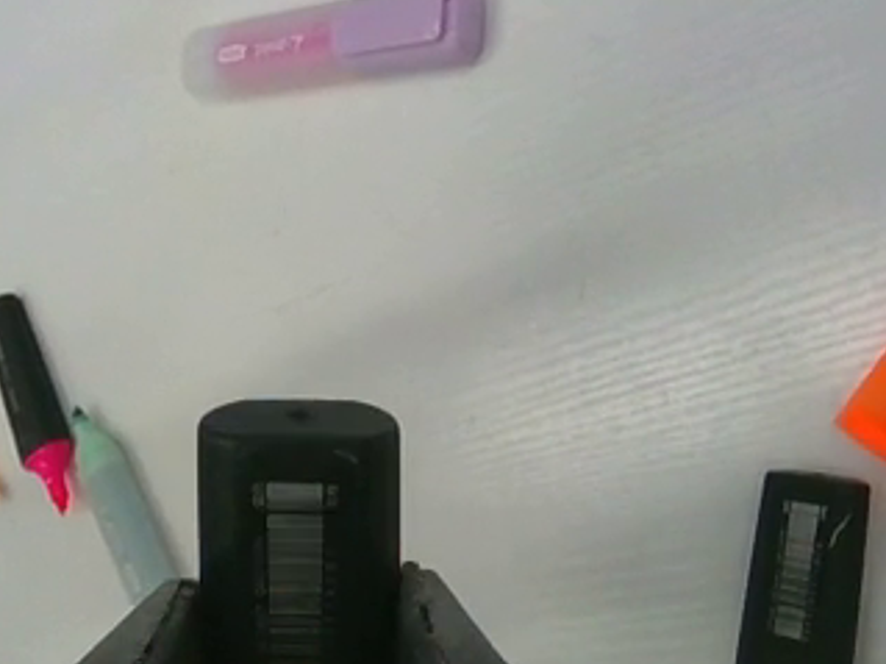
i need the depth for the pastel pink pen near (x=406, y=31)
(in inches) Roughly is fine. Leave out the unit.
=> 12
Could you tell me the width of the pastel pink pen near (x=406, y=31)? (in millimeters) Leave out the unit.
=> 23
